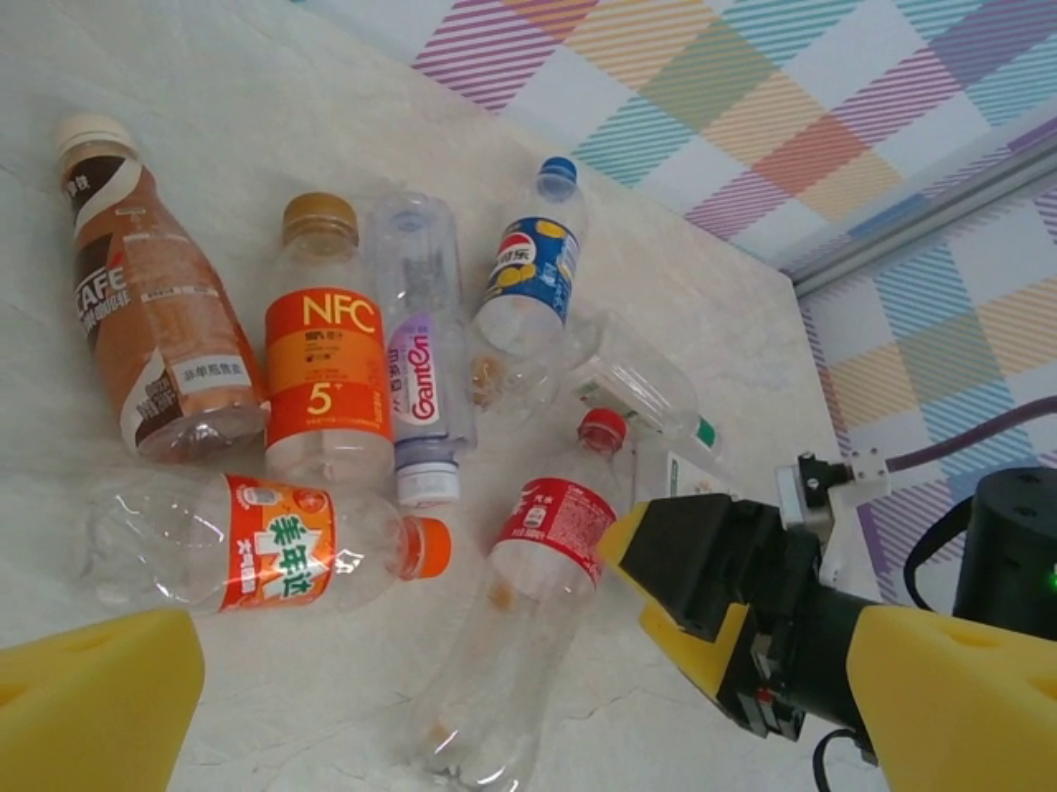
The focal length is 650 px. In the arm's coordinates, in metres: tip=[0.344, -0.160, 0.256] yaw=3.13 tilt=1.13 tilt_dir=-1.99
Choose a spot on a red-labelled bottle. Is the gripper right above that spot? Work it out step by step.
Red-labelled bottle: pixel (532, 579)
Spot straight below the gripper: (134, 725)
Error right in the image ≈ 0.161 m
Error up in the image ≈ 0.073 m
Image right, in the arm's axes = (cos(yaw), sin(yaw)) = (cos(3.13), sin(3.13)) = (-1.000, 0.012)
Image up, in the arm's axes = (-sin(yaw), cos(yaw)) = (-0.012, -1.000)
Move = error right × image right + error up × image up = 0.161 × (-1.000, 0.012) + 0.073 × (-0.012, -1.000) = (-0.162, -0.071) m
Target = tip + move = (0.344, -0.160) + (-0.162, -0.071) = (0.182, -0.231) m
Distance to move = √((-0.162)² + (-0.071)²) = 0.177 m
Lined up (within 0.02 m)? 0.177 ≥ 0.02, so no
